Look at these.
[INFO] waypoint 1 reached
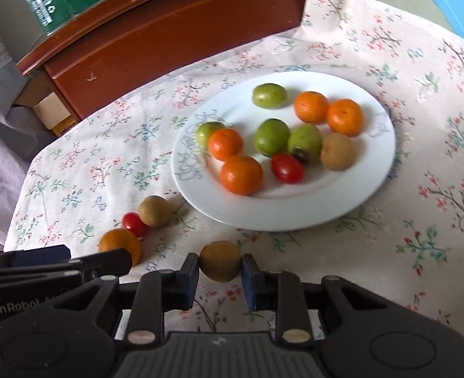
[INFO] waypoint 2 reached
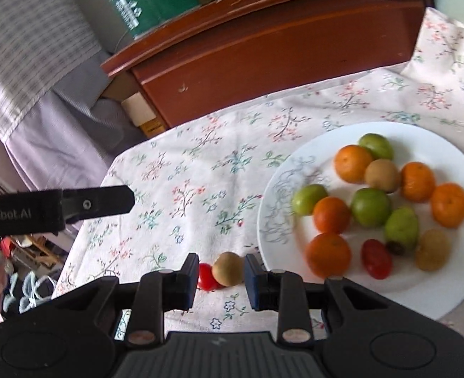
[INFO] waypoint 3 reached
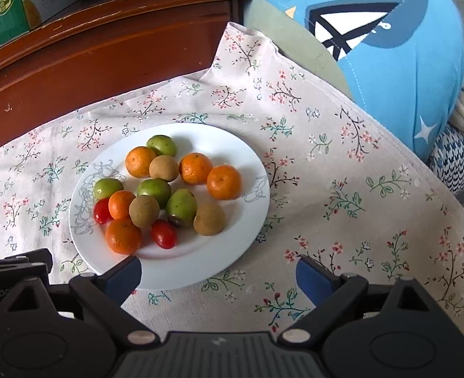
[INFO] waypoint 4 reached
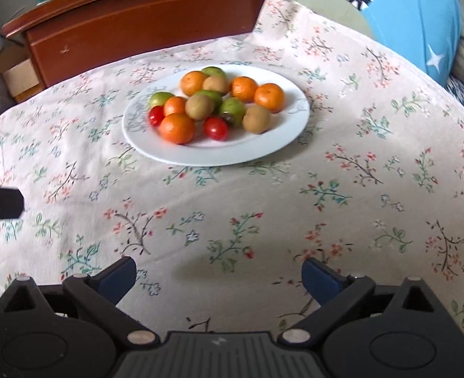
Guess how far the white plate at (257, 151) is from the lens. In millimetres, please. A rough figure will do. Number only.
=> 227
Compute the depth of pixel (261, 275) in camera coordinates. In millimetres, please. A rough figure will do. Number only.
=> 166
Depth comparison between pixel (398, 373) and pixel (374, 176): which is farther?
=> pixel (374, 176)
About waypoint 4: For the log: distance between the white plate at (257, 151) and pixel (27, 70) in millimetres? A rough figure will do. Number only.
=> 575
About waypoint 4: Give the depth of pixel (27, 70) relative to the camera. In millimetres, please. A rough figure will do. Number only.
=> 420
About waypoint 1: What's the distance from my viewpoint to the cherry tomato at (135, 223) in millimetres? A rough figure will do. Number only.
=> 211
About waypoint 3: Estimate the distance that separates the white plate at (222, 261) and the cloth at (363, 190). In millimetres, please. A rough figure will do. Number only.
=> 150
